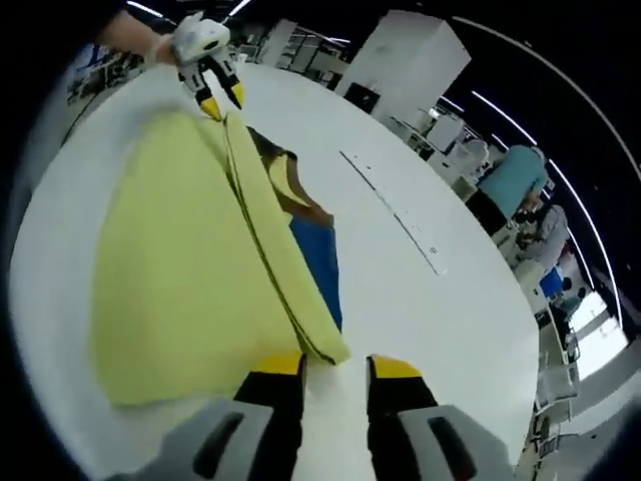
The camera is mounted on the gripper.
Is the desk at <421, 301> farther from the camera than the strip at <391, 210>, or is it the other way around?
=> strip
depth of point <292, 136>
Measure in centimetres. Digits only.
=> 32.6
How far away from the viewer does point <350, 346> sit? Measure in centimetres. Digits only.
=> 14.9
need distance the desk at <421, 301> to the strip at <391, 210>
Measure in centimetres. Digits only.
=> 15.4
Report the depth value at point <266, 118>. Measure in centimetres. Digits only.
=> 33.5
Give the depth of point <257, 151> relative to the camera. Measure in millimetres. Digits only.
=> 236
